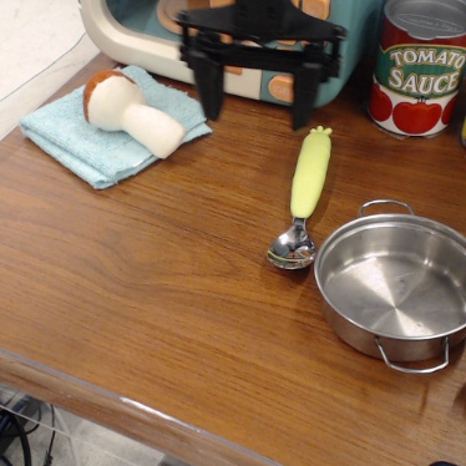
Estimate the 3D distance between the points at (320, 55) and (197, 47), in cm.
7.5
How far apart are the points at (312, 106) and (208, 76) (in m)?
0.07
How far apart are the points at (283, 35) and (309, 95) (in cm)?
4.1
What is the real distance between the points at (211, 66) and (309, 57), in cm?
6.0
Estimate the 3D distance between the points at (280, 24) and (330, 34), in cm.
3.0
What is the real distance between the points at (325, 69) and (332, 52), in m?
0.01
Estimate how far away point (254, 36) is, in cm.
44.5
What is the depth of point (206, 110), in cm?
49.1
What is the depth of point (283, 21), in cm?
45.2
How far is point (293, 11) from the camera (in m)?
0.46
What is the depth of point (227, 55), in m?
0.47
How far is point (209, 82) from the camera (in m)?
0.47
